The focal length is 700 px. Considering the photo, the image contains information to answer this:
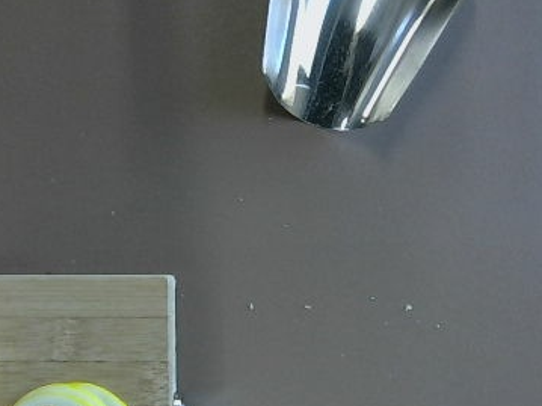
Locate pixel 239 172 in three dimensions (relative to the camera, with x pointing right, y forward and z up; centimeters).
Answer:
(-1.7, 36.4, 1.6)

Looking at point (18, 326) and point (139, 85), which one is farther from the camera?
point (139, 85)

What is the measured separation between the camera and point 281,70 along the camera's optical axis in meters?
0.35

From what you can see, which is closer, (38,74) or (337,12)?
(337,12)

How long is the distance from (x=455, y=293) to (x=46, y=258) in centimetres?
21.3

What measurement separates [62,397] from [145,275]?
70mm

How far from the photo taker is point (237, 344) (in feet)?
1.18

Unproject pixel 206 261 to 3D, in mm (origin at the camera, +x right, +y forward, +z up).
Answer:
(-34, 361, -31)

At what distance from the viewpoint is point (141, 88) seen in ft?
1.20

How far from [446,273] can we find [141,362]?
0.16m

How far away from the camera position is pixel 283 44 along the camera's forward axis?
346 millimetres

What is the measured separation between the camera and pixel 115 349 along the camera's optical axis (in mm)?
344

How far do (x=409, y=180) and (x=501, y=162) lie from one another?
48 mm

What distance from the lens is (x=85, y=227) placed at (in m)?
0.36

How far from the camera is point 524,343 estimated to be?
35.7 cm

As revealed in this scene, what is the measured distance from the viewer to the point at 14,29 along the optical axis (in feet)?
1.21

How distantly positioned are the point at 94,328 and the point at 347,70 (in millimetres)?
179

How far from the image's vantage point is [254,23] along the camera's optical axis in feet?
1.21

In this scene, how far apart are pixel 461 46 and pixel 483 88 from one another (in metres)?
0.03

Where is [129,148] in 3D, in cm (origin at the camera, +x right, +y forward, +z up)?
(-7.4, 36.5, 2.8)

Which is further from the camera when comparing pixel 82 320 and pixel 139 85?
pixel 139 85
